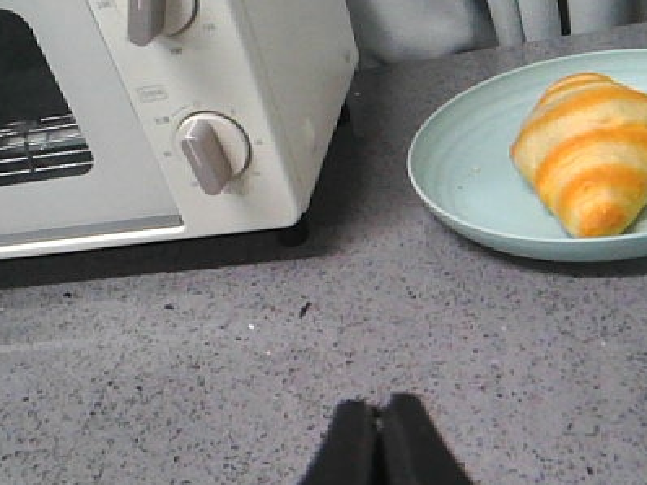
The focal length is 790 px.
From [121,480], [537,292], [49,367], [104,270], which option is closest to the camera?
[121,480]

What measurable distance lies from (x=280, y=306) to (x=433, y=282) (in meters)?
0.077

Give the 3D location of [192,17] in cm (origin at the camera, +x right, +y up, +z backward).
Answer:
(-5.6, 9.7, -34.8)

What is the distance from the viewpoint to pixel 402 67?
61.0 centimetres

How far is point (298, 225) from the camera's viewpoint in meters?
0.431

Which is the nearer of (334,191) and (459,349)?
(459,349)

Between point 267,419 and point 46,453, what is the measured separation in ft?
0.321

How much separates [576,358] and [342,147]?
25.4 cm

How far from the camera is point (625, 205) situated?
1.164ft

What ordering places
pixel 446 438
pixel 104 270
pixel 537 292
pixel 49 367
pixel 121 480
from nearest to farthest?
pixel 446 438 < pixel 121 480 < pixel 537 292 < pixel 49 367 < pixel 104 270

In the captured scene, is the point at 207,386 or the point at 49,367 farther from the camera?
the point at 49,367

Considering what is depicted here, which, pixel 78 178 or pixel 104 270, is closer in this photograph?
pixel 78 178

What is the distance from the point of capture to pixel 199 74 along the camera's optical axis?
366 mm

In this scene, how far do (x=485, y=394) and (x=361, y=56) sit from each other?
0.424 metres

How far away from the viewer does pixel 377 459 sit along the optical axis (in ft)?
0.306

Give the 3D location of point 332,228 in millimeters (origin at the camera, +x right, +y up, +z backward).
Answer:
(5, 8, -446)

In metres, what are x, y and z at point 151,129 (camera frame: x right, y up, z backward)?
(-0.081, 0.054, -0.388)

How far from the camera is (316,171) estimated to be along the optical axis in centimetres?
43.0

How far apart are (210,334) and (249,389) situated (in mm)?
51

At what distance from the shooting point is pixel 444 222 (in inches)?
15.54

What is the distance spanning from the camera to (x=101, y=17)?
1.181 feet

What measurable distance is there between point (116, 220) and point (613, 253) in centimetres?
25.3

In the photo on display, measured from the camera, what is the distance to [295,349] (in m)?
0.366
